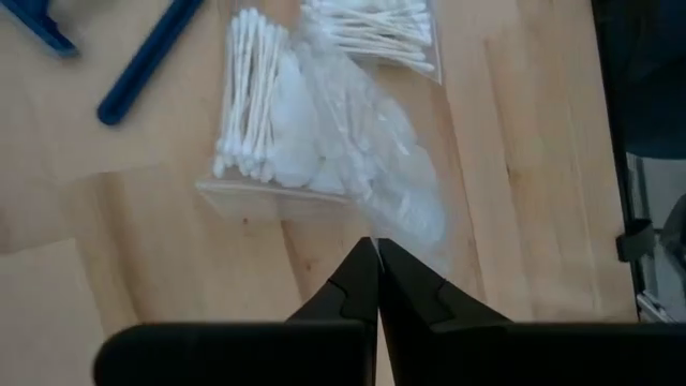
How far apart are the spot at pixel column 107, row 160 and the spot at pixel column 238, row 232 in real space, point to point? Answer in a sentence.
The segment joining the spot at pixel column 107, row 160 and the spot at pixel column 238, row 232 has a length of 69 mm.
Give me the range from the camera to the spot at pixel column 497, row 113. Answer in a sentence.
Looking through the camera, the spot at pixel column 497, row 113 is about 267 mm away.
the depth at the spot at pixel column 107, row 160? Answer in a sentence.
From the lens, the spot at pixel column 107, row 160 is about 161 mm away.
